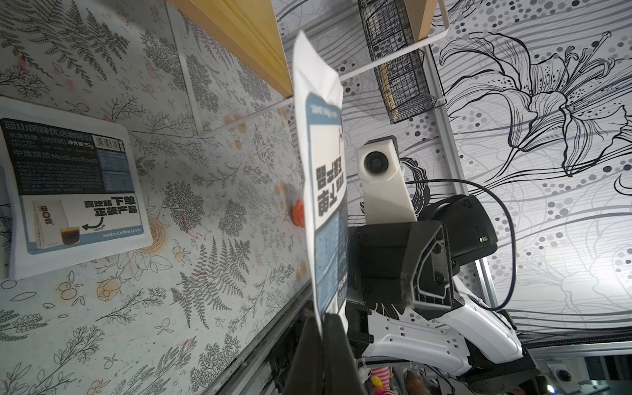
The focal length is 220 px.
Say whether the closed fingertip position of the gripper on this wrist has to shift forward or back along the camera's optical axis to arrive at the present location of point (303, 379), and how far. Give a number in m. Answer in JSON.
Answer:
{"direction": "back", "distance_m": 0.034}

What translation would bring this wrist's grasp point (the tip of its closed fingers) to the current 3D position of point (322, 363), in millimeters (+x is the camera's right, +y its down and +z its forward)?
(1, -3, -27)

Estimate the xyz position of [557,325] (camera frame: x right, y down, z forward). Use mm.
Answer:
(622, 310, 580)

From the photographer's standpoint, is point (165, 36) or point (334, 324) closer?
point (334, 324)

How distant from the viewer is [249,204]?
1.417 feet

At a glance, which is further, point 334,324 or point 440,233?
point 440,233

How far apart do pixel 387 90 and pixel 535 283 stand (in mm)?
622

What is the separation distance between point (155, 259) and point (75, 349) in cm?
8.6

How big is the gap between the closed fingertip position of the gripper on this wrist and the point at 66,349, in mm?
213

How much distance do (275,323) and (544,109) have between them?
2.709ft

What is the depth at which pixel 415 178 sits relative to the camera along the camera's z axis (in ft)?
2.244

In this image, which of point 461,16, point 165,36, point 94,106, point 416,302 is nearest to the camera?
point 416,302

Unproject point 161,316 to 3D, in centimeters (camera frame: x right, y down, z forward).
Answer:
(-16.8, 11.7, 23.5)

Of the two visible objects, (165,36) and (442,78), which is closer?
(165,36)

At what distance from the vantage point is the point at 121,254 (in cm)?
21.5

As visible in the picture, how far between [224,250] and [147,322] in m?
0.129

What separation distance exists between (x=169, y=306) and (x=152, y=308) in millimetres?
18

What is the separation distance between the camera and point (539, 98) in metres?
0.591

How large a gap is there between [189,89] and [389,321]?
514mm

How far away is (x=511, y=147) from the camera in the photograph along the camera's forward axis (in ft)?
1.997

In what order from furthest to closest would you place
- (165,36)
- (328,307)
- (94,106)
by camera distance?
1. (165,36)
2. (94,106)
3. (328,307)

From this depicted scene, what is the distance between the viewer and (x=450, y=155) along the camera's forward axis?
0.630 m

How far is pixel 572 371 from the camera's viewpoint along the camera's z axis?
57.4 cm

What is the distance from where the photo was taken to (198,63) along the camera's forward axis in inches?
15.21

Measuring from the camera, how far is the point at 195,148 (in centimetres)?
33.3

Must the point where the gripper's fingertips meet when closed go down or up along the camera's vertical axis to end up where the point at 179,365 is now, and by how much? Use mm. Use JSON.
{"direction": "down", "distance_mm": 120}

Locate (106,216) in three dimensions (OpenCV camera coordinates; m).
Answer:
(-0.195, 0.015, 0.202)
